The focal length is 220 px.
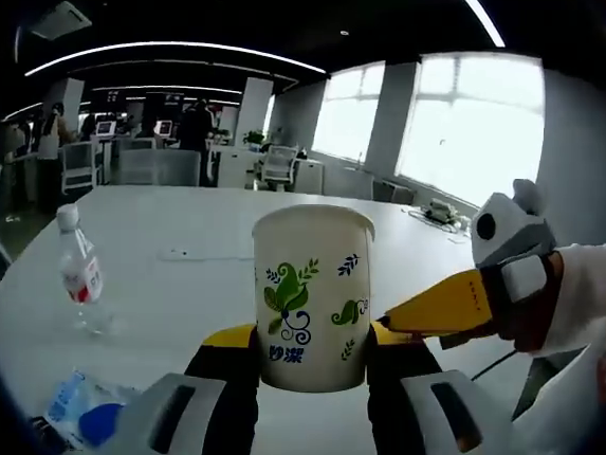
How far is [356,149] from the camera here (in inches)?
131.97

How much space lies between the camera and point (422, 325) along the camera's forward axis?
0.071 meters

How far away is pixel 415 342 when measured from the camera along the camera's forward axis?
0.254ft

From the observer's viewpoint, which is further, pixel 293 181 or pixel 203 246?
pixel 293 181

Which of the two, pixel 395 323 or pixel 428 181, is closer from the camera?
pixel 395 323

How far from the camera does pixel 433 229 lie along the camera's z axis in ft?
3.512

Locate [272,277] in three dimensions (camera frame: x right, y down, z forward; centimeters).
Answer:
(-1.3, 2.1, 9.2)

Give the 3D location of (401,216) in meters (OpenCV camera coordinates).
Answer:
(0.548, -0.062, 1.162)

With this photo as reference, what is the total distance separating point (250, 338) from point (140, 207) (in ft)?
2.346

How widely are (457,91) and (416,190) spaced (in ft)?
4.504

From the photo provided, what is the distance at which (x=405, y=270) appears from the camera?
1.860 feet

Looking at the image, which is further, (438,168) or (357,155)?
(357,155)

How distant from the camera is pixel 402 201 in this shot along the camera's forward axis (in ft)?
7.479

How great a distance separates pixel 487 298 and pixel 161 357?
0.319 m

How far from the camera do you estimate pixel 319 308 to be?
8.4 centimetres

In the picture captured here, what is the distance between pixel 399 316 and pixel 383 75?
12.192ft

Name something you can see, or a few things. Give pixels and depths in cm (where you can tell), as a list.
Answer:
- clear plastic water bottle (78, 269)
- white table (180, 293): 32.2 cm
- blue tissue packet (79, 410)

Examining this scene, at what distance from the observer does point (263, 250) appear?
0.321 ft
